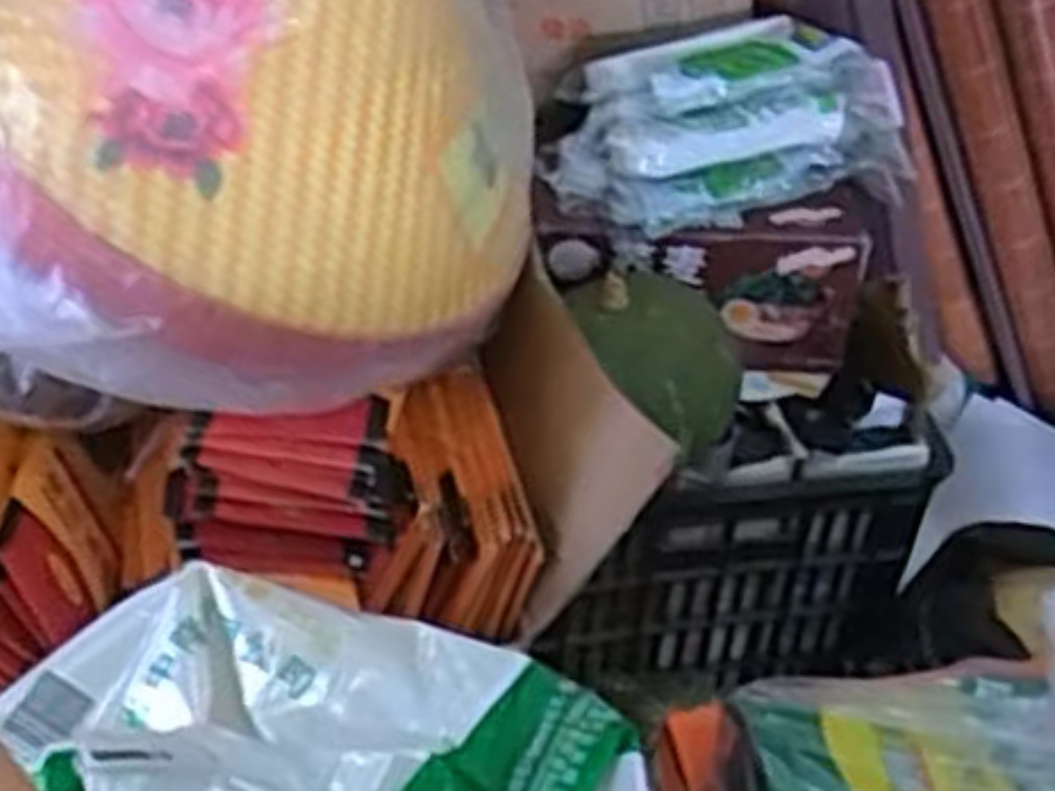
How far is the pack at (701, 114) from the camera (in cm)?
109.2
